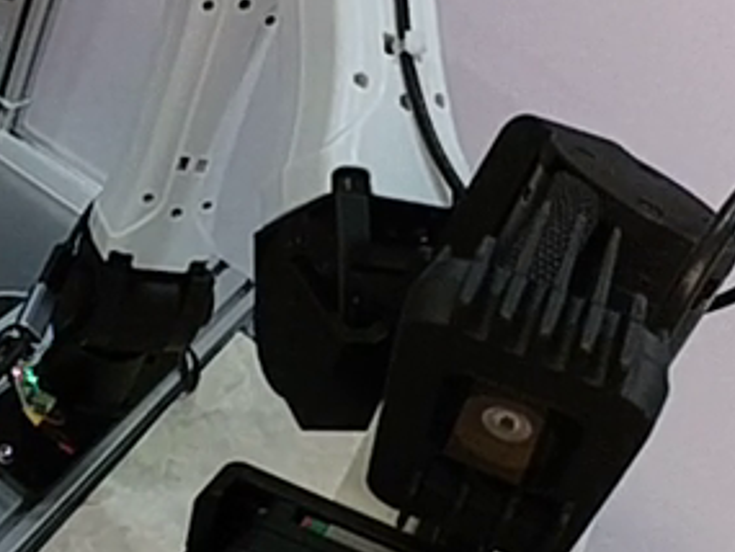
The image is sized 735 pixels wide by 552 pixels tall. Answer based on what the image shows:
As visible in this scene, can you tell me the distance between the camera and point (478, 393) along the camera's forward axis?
0.376ft

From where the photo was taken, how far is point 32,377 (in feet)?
1.645

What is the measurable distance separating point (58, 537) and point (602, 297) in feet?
1.529

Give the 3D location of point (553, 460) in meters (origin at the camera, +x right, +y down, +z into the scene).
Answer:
(0.026, 0.025, 0.116)

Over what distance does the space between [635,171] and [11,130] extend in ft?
2.197

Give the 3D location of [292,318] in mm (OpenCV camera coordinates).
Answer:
(-24, 14, 283)

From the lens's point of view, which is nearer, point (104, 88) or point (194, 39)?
point (194, 39)

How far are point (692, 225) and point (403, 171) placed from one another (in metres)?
0.117

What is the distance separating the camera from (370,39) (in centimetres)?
30.7

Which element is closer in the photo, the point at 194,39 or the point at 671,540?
the point at 194,39

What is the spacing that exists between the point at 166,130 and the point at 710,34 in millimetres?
366

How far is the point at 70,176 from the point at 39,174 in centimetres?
2.9

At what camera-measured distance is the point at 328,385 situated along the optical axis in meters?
0.265

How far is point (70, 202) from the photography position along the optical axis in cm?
72.8

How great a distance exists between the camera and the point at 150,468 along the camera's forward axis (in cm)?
56.8

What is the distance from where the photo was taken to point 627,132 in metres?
0.605

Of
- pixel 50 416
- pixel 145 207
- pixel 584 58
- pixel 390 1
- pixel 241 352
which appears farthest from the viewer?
pixel 241 352

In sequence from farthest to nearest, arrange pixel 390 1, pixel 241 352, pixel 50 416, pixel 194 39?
1. pixel 241 352
2. pixel 50 416
3. pixel 194 39
4. pixel 390 1

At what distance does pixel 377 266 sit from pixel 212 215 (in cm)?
23.1

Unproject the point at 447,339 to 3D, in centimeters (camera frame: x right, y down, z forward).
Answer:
(1.0, 0.8, 11.0)

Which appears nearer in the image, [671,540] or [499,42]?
[499,42]

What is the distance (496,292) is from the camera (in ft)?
0.361

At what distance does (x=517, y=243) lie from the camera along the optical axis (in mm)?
116
